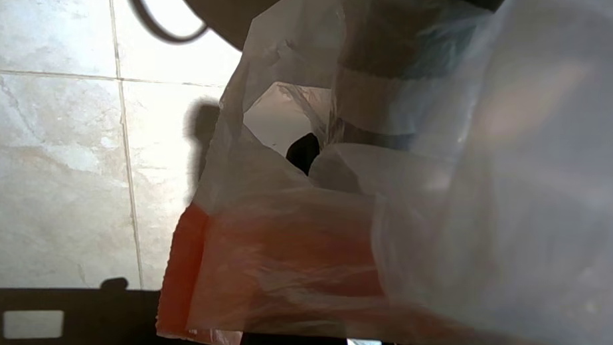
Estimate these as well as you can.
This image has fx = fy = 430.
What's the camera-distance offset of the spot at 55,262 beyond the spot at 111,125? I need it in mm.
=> 110 mm
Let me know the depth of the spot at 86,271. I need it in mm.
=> 519 mm
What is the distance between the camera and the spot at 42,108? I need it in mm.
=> 371 mm
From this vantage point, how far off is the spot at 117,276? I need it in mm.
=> 533 mm
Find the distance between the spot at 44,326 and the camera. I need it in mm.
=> 581 mm
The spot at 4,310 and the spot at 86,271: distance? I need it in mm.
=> 134 mm
